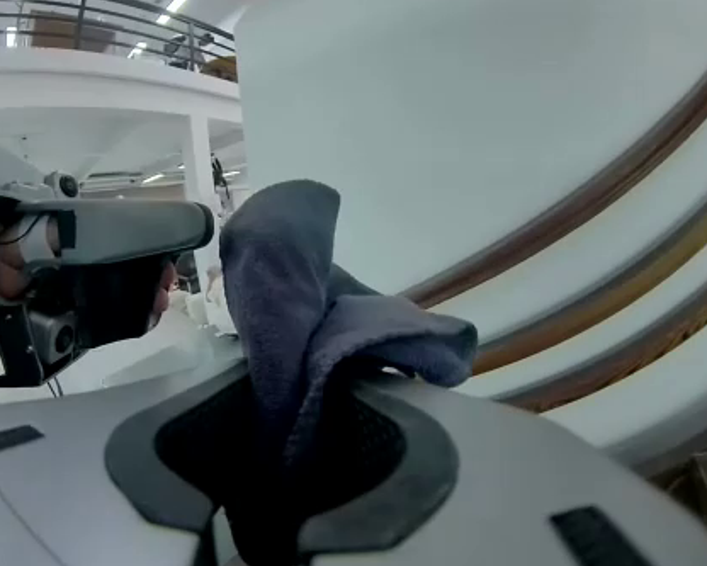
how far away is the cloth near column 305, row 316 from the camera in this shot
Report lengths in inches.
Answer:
About 3.8 inches
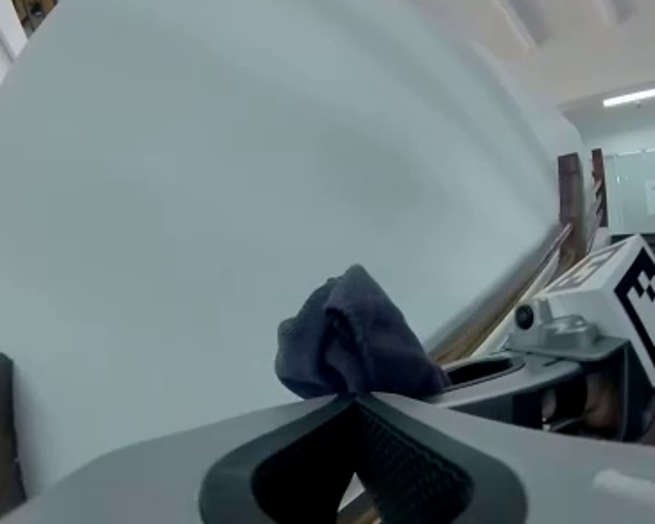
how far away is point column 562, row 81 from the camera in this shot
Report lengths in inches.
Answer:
About 121.3 inches
